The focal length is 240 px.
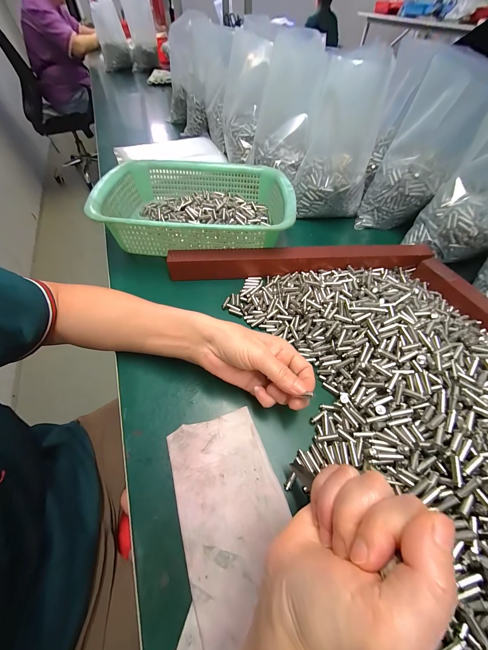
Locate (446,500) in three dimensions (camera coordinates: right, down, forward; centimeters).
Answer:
(15.5, 13.5, 18.4)

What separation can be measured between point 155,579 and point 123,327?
0.212 meters

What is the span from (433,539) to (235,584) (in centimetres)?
15.5

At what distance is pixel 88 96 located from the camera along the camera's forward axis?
1.733m

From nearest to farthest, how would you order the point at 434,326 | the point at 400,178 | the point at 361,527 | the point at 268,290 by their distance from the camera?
the point at 361,527 → the point at 434,326 → the point at 268,290 → the point at 400,178

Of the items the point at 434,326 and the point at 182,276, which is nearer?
the point at 434,326

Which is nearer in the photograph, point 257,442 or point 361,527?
point 361,527

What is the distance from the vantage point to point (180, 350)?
24.9cm

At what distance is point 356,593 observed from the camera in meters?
0.100

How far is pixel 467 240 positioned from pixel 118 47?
1737 mm

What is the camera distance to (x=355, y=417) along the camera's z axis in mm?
234

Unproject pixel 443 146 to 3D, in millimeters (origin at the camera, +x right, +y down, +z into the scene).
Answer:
(324, -290, 392)

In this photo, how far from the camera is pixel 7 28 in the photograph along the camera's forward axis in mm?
1516

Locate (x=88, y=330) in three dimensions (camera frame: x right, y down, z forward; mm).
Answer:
(-174, 6, 270)

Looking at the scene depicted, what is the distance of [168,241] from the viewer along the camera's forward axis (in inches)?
13.78

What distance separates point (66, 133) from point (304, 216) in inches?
96.89

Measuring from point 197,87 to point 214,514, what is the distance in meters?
0.959

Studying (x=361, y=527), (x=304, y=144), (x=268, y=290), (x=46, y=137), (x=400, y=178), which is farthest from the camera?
(x=46, y=137)

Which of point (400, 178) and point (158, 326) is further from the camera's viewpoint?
point (400, 178)

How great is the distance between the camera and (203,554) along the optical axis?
18.7 centimetres

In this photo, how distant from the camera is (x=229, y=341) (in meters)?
0.219

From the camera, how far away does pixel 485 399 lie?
208mm

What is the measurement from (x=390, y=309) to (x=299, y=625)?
266 millimetres
